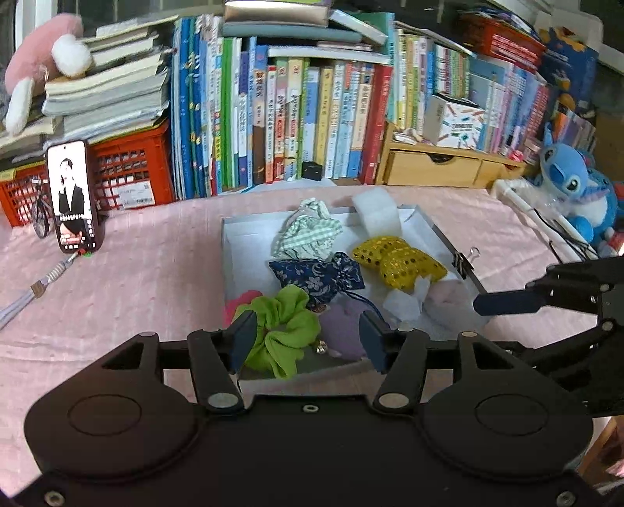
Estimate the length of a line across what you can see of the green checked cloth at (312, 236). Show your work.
True size ≈ 6.7 cm
Edges: (283, 223), (332, 246)
Apparent size = sqrt((332 - 283)^2 + (246 - 223)^2) = 54 px
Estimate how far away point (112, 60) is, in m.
0.270
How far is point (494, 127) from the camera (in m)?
0.521
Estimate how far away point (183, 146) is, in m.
0.399
